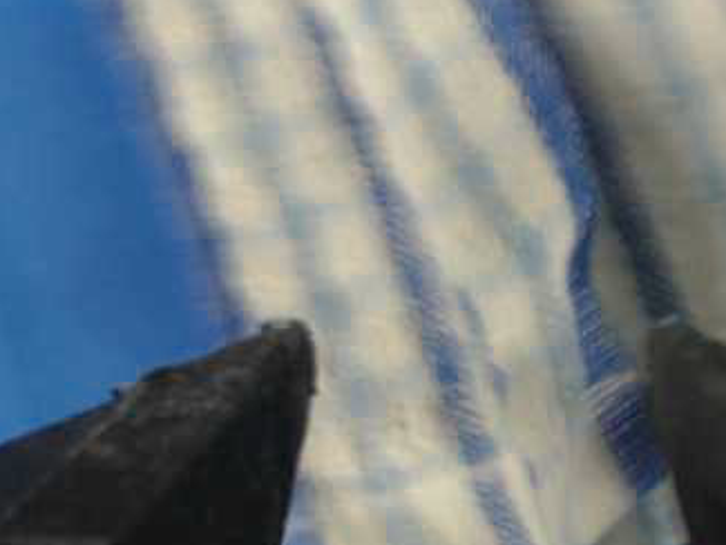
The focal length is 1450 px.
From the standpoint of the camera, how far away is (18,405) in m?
0.212

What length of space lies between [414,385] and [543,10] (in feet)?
0.177

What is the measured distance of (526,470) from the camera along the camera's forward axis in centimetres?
19.3

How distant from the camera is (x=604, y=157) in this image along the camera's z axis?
0.193 meters

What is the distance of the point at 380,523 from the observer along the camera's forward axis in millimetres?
198

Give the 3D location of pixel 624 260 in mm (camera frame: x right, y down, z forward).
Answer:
(35, -2, 192)

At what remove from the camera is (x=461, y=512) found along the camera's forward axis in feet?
0.642

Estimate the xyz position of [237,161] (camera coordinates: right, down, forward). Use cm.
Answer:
(-1.8, -1.6, 20.6)

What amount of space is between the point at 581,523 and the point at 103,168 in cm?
8.5

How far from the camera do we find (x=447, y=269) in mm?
197

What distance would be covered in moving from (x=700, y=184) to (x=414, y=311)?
0.042m

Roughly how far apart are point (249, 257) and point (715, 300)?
0.065 metres

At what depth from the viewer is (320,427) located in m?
0.201

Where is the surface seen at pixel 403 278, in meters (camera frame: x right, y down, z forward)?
(0.006, 0.001, 0.199)

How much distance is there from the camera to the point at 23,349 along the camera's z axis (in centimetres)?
21.2

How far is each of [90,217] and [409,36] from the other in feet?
0.173

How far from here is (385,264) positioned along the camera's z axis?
20.0cm
